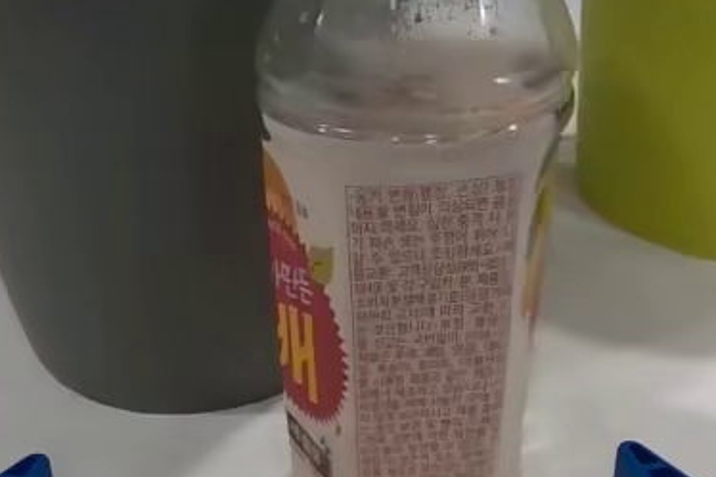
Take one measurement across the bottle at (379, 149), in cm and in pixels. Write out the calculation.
True size: about 5.9 cm
Edges: (265, 149), (554, 149)
Size in the image = 554 - 265 = 289 px
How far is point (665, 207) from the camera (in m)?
0.353
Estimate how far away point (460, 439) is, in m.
0.180
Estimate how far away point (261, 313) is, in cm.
25.9
